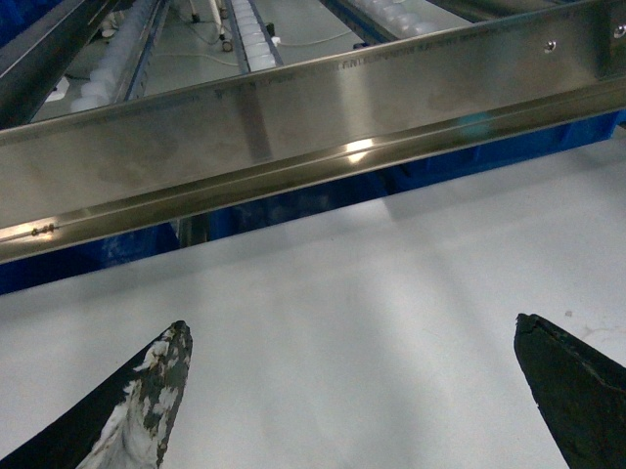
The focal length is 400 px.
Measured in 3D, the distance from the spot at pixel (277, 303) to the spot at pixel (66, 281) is 20.8 cm.
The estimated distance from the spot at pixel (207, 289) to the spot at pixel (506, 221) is 29.1 cm.
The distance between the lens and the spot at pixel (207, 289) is 35.8 cm.
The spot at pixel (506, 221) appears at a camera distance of 38.3 cm.
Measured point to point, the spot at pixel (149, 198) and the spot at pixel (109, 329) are 13.3 cm apart.
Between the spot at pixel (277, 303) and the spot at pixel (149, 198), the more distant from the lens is the spot at pixel (277, 303).
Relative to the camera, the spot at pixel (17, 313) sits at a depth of 35.8 cm.
